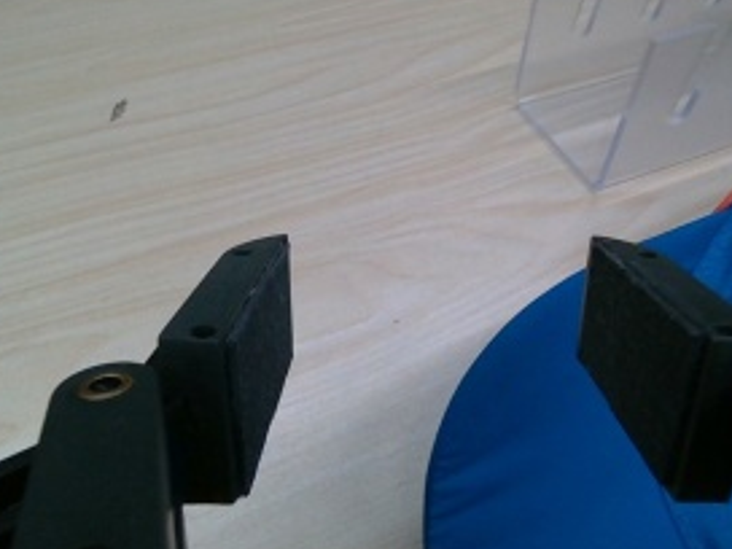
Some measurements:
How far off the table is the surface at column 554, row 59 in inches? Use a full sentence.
The surface at column 554, row 59 is 0.8 inches above the table.
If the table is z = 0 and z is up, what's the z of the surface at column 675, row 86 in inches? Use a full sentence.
Measured up from the table, the surface at column 675, row 86 is at 1.8 inches.
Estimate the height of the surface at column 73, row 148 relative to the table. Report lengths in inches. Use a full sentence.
Measured up from the table, the surface at column 73, row 148 is at 0.0 inches.
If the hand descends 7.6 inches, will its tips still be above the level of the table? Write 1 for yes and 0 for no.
0
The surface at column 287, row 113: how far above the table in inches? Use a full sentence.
The surface at column 287, row 113 is 0.0 inches above the table.
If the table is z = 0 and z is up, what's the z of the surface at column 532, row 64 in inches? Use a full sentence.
Measured up from the table, the surface at column 532, row 64 is at 0.8 inches.
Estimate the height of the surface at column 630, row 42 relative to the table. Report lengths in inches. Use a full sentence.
The surface at column 630, row 42 is 0.8 inches above the table.
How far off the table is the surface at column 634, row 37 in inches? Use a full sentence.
The surface at column 634, row 37 is 0.8 inches above the table.
